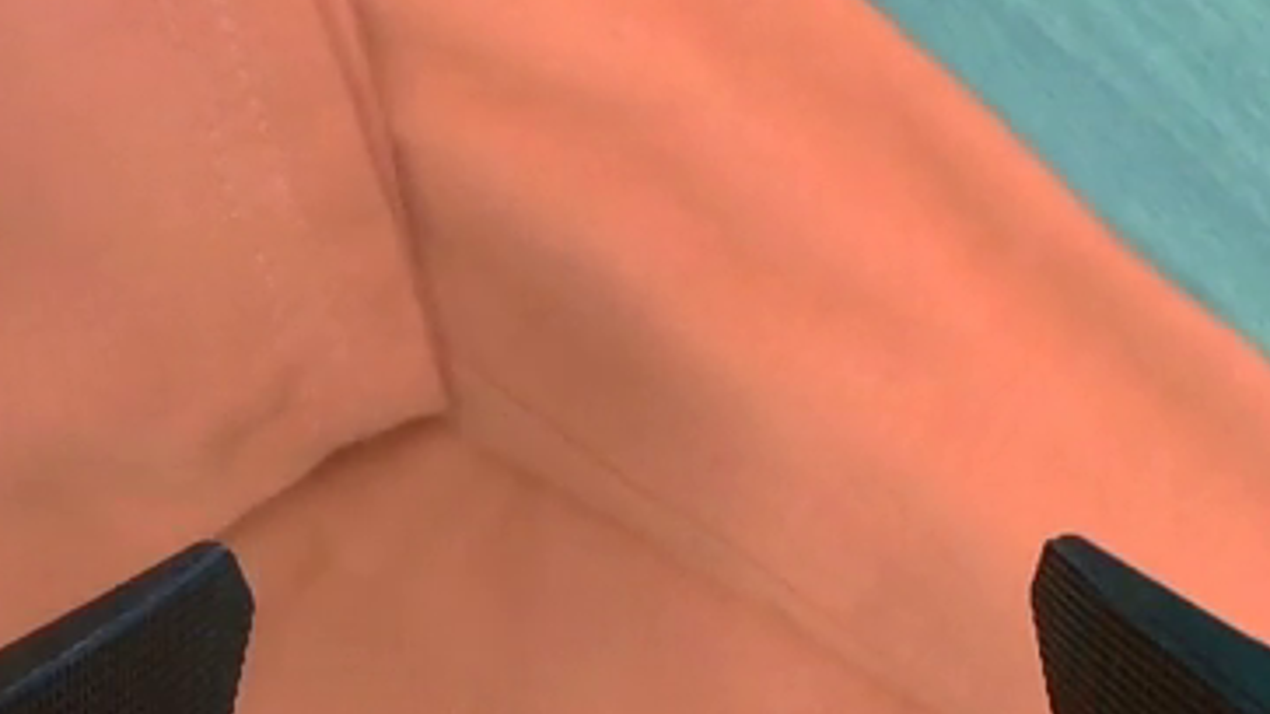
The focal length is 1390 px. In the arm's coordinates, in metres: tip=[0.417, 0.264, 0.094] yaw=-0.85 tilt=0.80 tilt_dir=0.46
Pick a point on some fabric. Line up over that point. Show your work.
Fabric: at (166, 96)
Going straight down, the gripper lands at: (542, 481)
Gap right in the image ~ -0.050 m
Gap up in the image ~ 0.056 m
Image right, in the arm's axes = (cos(yaw), sin(yaw)) = (cos(-0.85), sin(-0.85)) = (0.660, -0.751)
Image up, in the arm's axes = (-sin(yaw), cos(yaw)) = (0.751, 0.660)
Move = gap right * image right + gap up * image up = -0.050 * (0.660, -0.751) + 0.056 * (0.751, 0.660) = (0.009, 0.075) m
Target = tip + move = (0.417, 0.264) + (0.009, 0.075) = (0.426, 0.339) m
Length of the move = sqrt(0.009**2 + 0.075**2) = 0.076 m
Lined up to begin with (within 0.02 m)? 0.076 >= 0.02, so no
